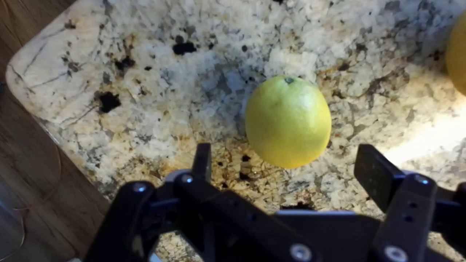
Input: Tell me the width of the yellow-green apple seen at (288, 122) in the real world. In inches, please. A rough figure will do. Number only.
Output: 2
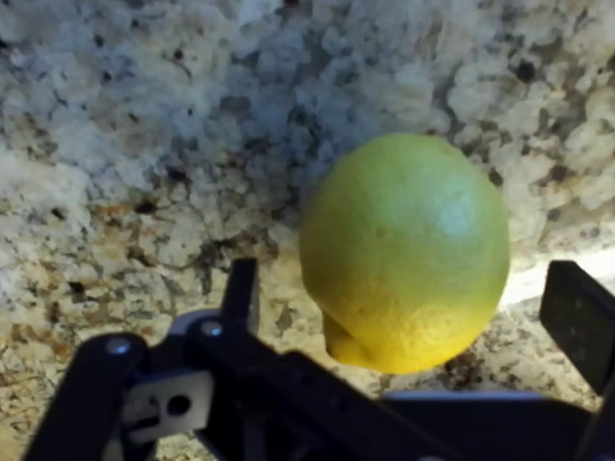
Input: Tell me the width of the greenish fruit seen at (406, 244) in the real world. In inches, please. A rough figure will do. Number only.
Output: 2
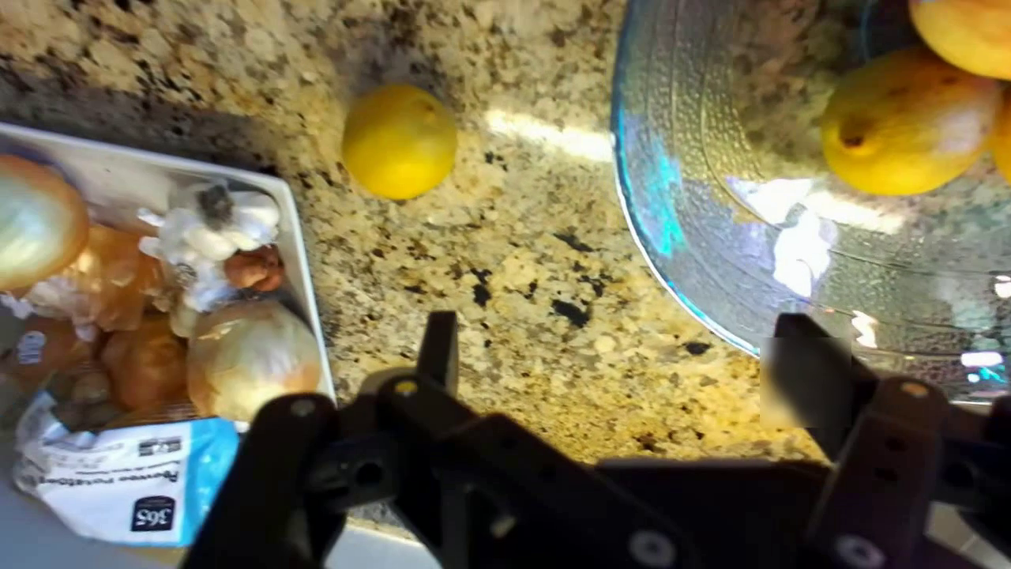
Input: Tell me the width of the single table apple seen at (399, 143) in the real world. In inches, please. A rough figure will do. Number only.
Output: 2
